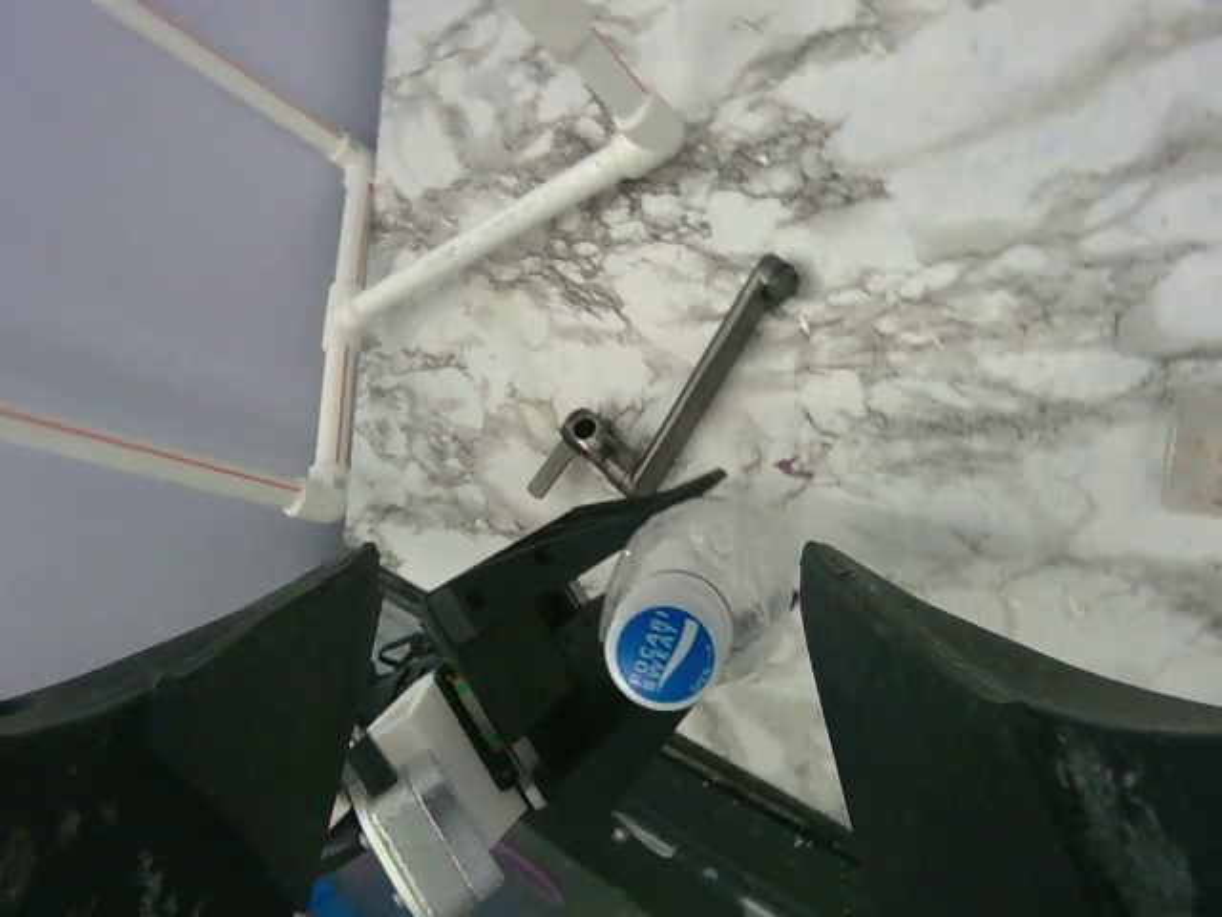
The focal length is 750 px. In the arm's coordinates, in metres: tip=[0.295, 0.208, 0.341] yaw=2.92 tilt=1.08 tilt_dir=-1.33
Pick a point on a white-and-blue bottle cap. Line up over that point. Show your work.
White-and-blue bottle cap: at (673, 631)
Going straight down, the gripper lands at: (1004, 511)
Error right in the picture ≈ -0.009 m
Error up in the picture ≈ -0.020 m
Picture right, in the arm's axes = (cos(yaw), sin(yaw)) = (cos(2.92), sin(2.92)) = (-0.976, 0.220)
Picture up, in the arm's axes = (-sin(yaw), cos(yaw)) = (-0.220, -0.976)
Move = error right * picture right + error up * picture up = -0.009 * (-0.976, 0.220) + (-0.020) * (-0.220, -0.976) = (0.013, 0.018) m
New position = tip + move = (0.295, 0.208) + (0.013, 0.018) = (0.308, 0.226) m
Distance to move = sqrt(0.013^2 + 0.018^2) = 0.022 m
Lined up before moving (within 0.02 m)? 0.022 >= 0.02, so no
